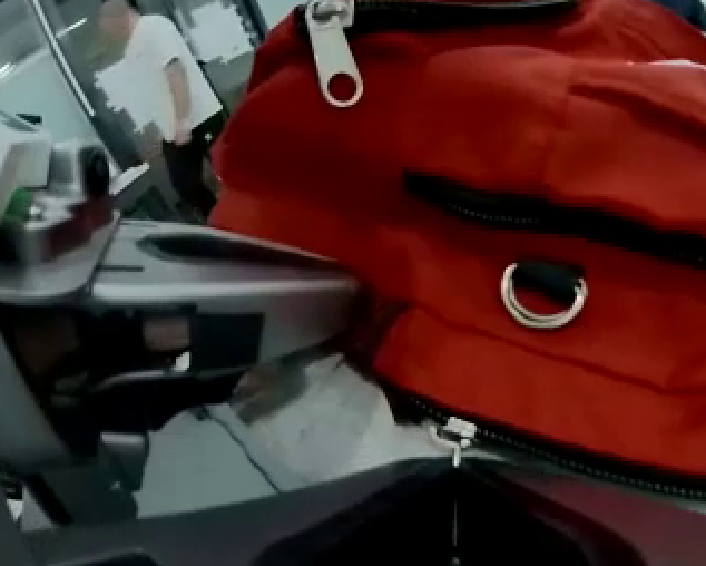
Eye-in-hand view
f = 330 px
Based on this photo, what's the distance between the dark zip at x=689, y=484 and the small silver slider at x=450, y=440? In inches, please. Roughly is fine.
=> 3in
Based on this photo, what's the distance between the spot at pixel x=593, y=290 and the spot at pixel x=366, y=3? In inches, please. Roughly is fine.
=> 5in
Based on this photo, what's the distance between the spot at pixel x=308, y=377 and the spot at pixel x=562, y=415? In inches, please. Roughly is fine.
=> 5in
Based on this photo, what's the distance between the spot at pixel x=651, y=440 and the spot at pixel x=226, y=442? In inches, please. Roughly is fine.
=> 7in
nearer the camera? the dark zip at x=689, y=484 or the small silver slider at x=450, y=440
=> The dark zip
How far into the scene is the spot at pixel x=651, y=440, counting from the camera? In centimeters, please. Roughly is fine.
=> 7cm
